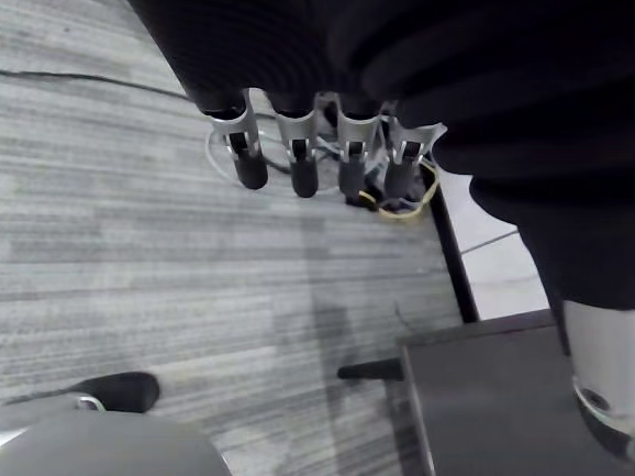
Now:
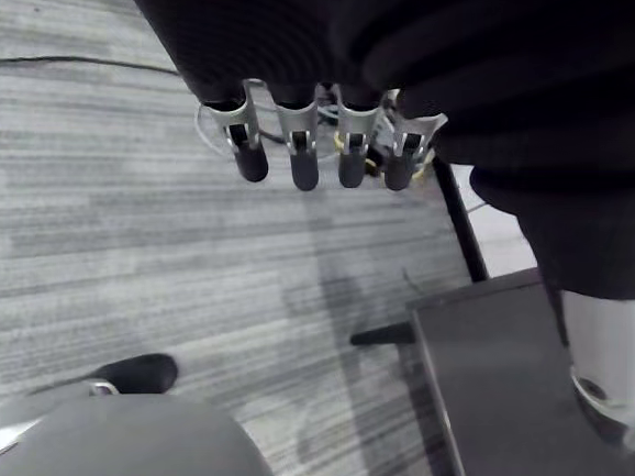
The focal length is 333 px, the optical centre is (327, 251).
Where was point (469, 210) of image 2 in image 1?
[463, 252]
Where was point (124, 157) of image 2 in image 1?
[133, 174]
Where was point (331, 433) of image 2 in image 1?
[311, 470]
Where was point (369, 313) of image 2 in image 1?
[359, 347]
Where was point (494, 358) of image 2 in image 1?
[481, 402]
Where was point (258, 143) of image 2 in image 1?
moved
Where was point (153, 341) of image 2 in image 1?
[138, 358]
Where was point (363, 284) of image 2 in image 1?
[354, 316]
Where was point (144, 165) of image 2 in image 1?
[151, 183]
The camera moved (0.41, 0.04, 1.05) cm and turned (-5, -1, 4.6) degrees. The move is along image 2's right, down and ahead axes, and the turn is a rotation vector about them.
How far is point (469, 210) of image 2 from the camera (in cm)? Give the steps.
In image 1: (463, 252)
Lens distortion: small
Corrected for the turn = (463, 252) rotated by (5, 1, -4.6) degrees = (469, 211)
Parallax in y = 211 - 210 = 1 px, too small to triangulate
Estimated depth ≈ 94.9 cm
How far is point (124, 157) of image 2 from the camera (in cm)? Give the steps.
In image 1: (133, 174)
Lens distortion: small
Corrected for the turn = (133, 174) rotated by (5, 1, -4.6) degrees = (130, 160)
Parallax in x = 130 - 124 = 6 px, too small to triangulate
Estimated depth ≈ 61.2 cm
